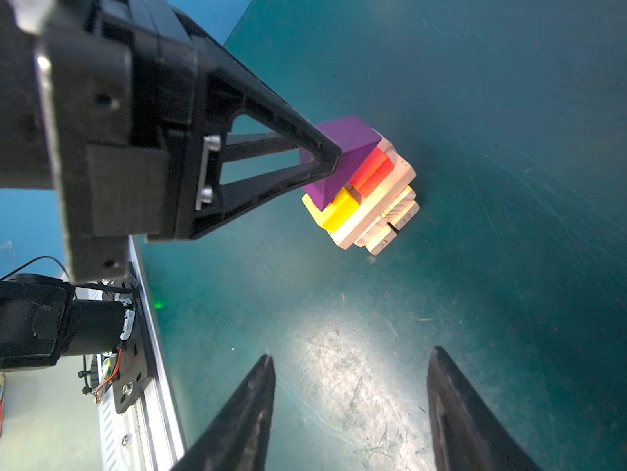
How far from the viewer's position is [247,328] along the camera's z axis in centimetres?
28.5

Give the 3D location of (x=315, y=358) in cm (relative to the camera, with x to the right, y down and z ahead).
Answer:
(0.4, 9.6, 23.2)

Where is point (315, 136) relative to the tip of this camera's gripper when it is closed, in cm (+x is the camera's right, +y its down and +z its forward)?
(-0.8, -8.4, 1.4)

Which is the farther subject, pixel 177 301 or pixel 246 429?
pixel 177 301

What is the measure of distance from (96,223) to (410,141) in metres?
0.22

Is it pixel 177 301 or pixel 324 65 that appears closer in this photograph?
pixel 324 65

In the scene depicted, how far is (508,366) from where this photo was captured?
0.504 ft

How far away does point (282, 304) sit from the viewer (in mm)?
266

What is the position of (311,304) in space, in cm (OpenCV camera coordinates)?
(0.0, 5.7, 24.6)

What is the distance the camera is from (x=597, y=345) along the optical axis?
0.13 metres

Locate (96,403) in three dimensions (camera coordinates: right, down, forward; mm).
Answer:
(-279, 202, 392)

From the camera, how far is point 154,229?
3.18 inches

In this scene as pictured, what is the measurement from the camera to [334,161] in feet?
0.42

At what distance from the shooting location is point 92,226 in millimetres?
74

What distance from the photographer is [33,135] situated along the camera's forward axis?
0.07 metres

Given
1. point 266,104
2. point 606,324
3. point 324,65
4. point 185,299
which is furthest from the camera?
point 185,299

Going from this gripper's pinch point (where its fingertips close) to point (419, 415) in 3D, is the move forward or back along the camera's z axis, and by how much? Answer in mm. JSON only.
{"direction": "forward", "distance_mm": 79}

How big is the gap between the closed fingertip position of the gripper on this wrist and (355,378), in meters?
0.13

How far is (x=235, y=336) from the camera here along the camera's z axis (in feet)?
0.96

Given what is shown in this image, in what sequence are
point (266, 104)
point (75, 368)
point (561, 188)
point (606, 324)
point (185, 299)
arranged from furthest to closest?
point (75, 368), point (185, 299), point (561, 188), point (606, 324), point (266, 104)

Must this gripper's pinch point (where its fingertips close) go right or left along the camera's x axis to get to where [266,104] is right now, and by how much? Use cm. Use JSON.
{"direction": "left", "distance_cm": 2.4}

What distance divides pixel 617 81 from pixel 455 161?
10.7 centimetres

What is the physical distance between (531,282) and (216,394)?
293mm

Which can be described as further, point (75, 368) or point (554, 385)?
point (75, 368)

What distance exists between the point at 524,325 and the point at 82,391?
0.55 metres

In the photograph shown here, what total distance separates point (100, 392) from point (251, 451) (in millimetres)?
429

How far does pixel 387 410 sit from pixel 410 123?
0.22m
